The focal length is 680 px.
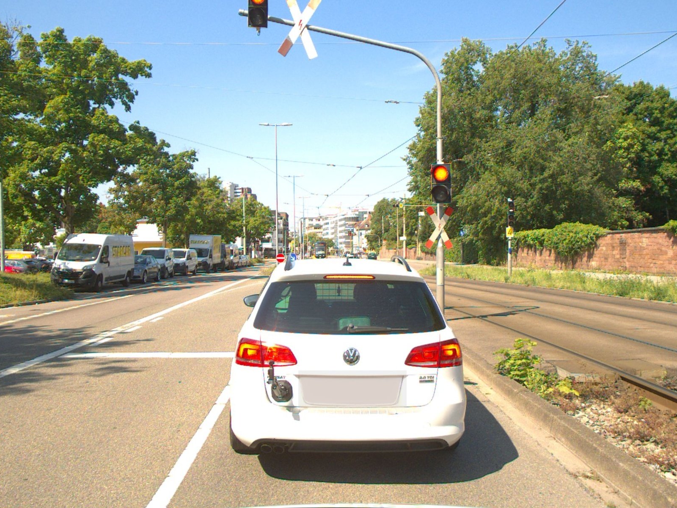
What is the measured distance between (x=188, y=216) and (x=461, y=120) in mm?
27222

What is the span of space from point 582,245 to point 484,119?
1943 cm

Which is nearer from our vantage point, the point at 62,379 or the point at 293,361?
the point at 293,361

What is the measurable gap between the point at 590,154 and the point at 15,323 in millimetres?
48353

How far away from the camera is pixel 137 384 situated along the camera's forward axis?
7883mm

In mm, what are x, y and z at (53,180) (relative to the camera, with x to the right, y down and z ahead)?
(-13675, -3357, 32731)

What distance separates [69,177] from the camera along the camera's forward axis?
106 feet

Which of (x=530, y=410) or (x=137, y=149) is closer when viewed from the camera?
(x=530, y=410)

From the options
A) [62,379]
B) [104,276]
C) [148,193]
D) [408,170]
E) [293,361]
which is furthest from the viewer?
[408,170]

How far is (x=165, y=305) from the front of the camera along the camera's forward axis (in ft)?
65.4

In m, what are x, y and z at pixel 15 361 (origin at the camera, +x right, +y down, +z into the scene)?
(-4.51, 1.43, 9.54)

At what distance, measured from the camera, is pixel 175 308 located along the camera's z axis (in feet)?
61.0

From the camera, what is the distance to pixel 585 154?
57.1 meters

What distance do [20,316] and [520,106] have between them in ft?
145

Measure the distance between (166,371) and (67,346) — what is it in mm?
3195

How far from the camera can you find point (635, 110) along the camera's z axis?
79.8m

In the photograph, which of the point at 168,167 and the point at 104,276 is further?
the point at 168,167

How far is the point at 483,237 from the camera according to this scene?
55.3 m

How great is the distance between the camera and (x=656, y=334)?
10946 mm

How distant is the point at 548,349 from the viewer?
9580 mm

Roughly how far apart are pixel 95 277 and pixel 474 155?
118ft

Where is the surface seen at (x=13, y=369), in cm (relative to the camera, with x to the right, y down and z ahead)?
(-422, 143, 887)

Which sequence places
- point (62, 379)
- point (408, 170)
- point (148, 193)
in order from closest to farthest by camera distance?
point (62, 379), point (148, 193), point (408, 170)
